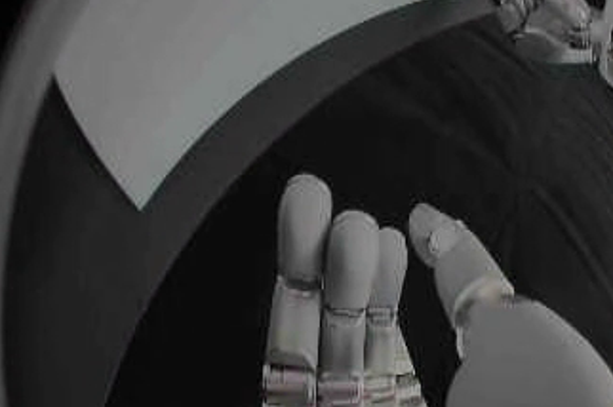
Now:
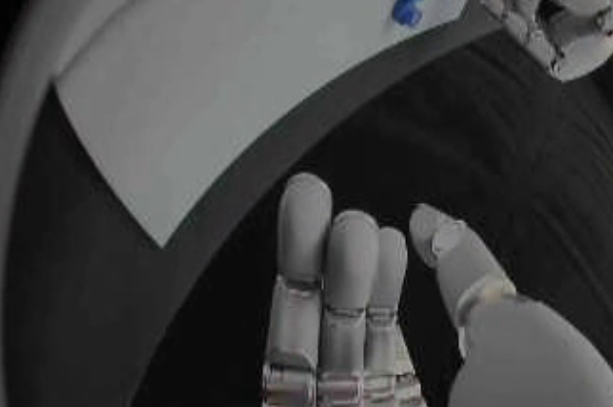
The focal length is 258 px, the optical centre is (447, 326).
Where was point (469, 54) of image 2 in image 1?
[470, 34]
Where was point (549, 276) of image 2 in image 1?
[551, 263]
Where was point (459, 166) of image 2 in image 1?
[462, 147]
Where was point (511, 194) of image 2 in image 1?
[514, 178]
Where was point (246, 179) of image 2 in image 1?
[237, 138]
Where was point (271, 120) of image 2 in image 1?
[265, 73]
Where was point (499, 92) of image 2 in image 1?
[504, 75]
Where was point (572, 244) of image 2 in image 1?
[575, 232]
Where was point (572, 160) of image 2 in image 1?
[576, 148]
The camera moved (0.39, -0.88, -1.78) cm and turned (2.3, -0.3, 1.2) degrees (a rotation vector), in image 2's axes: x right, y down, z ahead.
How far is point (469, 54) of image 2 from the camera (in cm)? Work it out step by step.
Same point in image 1: (470, 34)
Lens distortion: too large to triangulate
Depth by eye ≈ 96.3 cm
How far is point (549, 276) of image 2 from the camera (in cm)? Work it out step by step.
Same point in image 1: (551, 263)
Lens distortion: too large to triangulate
Depth by eye ≈ 92.6 cm
